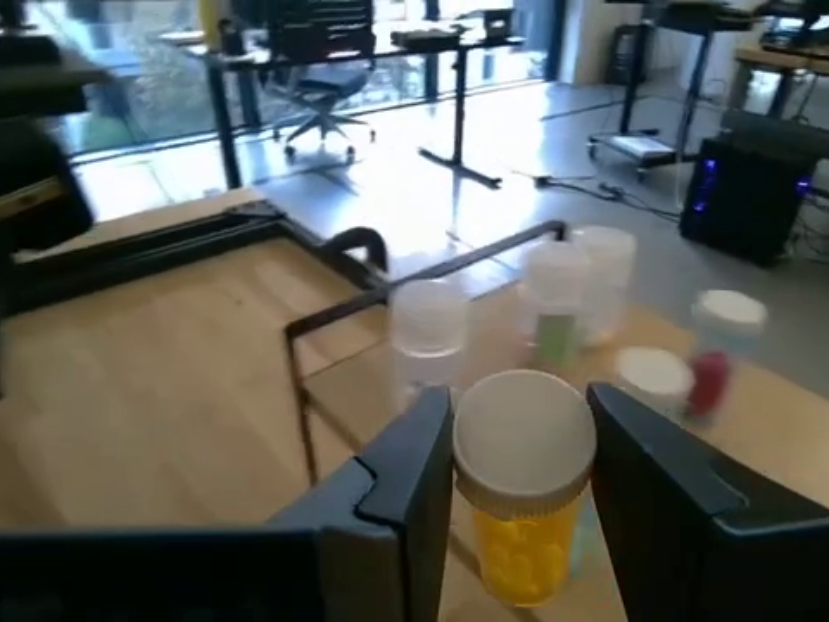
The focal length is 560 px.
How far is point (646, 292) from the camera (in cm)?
234.8
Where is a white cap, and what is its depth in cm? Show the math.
Position in the image: (525, 437)
Edge pixels: (524, 370), (524, 515)
Apparent span = 515 - 370 = 145 px
True span ≈ 2.5 cm
Distance = focal length · true span / apparent span = 560 · 2.5 / 145 = 9.7 cm
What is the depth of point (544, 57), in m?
5.176
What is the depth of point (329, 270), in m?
0.665
